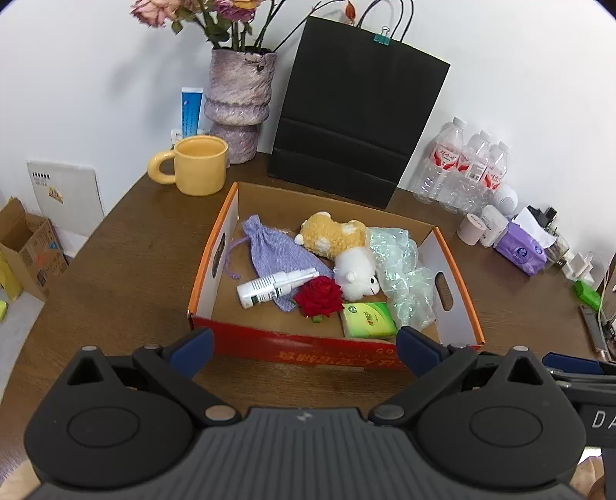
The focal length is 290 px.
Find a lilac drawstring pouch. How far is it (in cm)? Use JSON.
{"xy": [274, 252], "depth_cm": 38.6}
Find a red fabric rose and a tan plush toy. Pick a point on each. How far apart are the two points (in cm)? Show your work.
Red fabric rose: pixel (319, 295), depth ≈ 33.8 cm
Tan plush toy: pixel (323, 237), depth ≈ 39.1 cm
Offset across the image ≈ 7.4 cm
Depth offset = 39.1 − 33.8 = 5.3 cm
Distance = √(offset across the image² + depth offset²) = √(7.4² + 5.3²) = 9.1 cm
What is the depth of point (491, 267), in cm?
54.1
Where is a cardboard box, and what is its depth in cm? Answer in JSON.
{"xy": [260, 332], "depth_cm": 24.8}
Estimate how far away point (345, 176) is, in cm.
54.2
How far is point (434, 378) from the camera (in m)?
0.07
